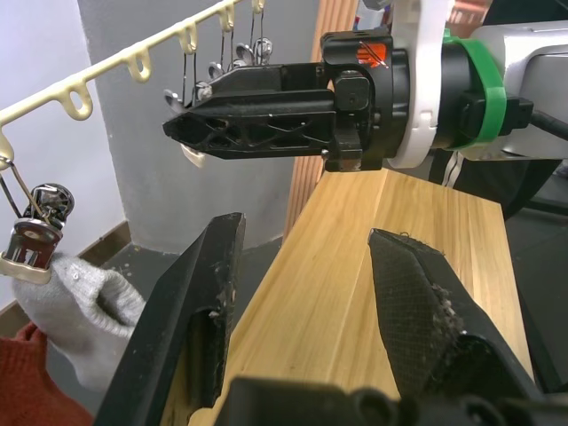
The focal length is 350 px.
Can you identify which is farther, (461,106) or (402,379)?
(461,106)

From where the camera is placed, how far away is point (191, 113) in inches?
5.45

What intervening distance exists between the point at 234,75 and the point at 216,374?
0.411 ft

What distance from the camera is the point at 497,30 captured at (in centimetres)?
14.5

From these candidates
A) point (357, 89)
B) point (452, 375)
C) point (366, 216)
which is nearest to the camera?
point (452, 375)

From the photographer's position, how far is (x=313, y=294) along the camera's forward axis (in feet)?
1.367

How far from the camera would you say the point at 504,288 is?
0.439 meters

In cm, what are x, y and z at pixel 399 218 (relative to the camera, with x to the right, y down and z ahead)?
(17.8, 1.0, 52.8)

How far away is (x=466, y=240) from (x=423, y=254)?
1.603 feet

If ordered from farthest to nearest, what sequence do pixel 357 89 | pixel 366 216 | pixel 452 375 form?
pixel 366 216, pixel 357 89, pixel 452 375

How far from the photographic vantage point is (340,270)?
44.6 cm

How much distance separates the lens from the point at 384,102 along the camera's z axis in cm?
13.8

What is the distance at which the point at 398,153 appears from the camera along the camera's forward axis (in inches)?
6.16

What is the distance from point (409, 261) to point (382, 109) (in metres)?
0.082

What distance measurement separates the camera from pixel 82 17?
31.36 inches

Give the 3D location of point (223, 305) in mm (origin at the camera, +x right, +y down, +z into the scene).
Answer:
(-11, 17, 64)

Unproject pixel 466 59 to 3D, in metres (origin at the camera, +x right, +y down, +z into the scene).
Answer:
(0.076, -0.063, 0.141)

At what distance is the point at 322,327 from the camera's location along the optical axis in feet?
1.248

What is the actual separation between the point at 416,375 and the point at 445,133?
11.3 cm

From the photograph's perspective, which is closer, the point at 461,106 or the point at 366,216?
the point at 461,106

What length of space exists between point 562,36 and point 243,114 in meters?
0.134

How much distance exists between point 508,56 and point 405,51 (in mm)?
43
